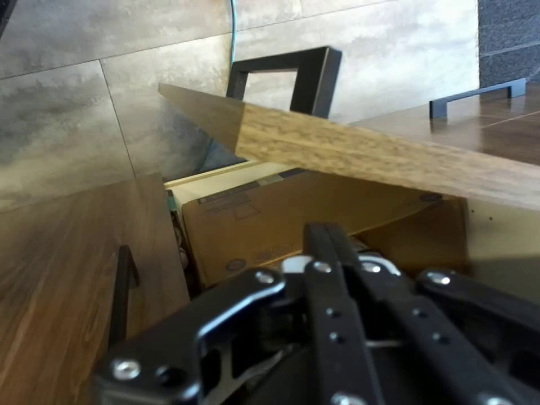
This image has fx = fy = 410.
How far do you reckon the point at x=54, y=232 is from the cardboard box near x=272, y=219?
A) 71.1 cm B) 33.4 cm C) 151.6 cm D) 323.3 cm

B

How far do you reckon the point at x=283, y=189 is from the handle near x=123, y=293?
A) 179.9 cm B) 350.8 cm C) 92.2 cm D) 47.3 cm

D

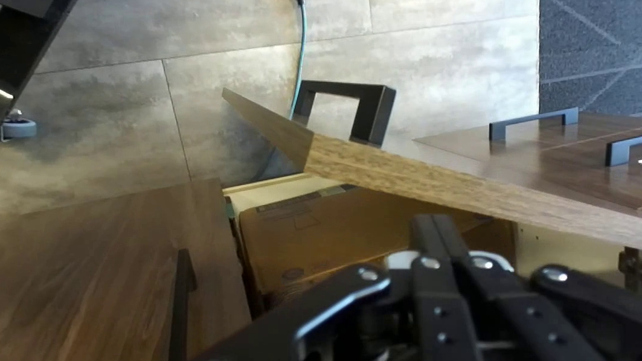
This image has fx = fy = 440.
How far do you reckon the cardboard box near x=334, y=224 is from the point at x=549, y=4?
A) 40.9 cm B) 410.2 cm C) 190.3 cm D) 88.2 cm

D

How far do you reckon the point at x=257, y=354 is from the point at x=489, y=73?
A) 255.4 cm B) 117.6 cm

B

